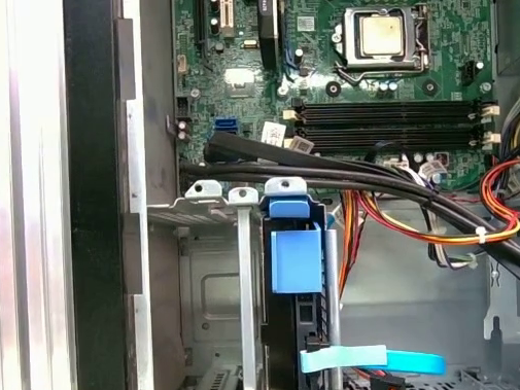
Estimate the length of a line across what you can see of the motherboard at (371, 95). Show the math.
Physical size ≈ 24.5 cm
Opposite edges: (176, 95), (492, 95)
Size in pixels = 492 - 176 = 316 px
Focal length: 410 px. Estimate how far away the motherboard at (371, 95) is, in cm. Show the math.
Depth = focal length × physical size / size in pixels = 410 × 24.5 / 316 = 31.8 cm
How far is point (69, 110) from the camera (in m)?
0.152
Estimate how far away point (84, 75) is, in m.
0.152
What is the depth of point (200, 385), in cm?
28.0
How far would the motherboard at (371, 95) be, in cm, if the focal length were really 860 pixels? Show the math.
Depth = focal length × physical size / size in pixels = 860 × 24.5 / 316 = 66.7 cm
